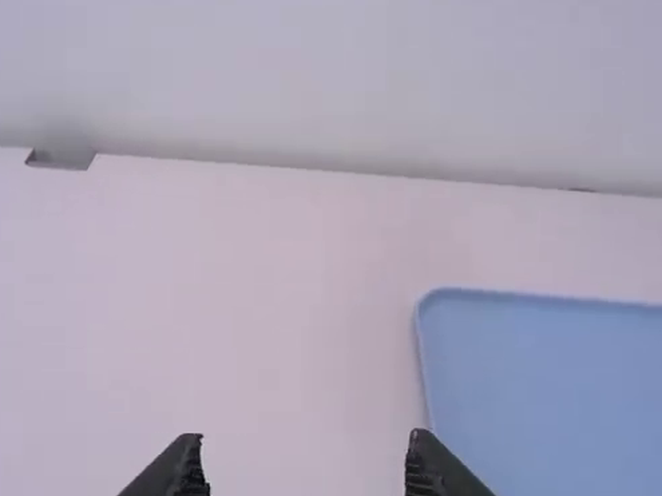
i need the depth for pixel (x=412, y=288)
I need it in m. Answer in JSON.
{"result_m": 0.458}
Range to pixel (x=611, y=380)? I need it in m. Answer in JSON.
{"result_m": 0.408}
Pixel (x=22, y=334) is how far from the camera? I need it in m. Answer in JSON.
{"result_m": 0.374}
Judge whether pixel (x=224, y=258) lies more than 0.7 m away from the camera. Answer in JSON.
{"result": false}
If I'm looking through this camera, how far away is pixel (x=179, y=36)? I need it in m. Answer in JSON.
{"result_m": 0.492}
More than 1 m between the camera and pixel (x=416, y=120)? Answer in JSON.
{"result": false}
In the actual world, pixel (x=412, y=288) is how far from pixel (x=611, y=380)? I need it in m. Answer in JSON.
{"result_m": 0.168}
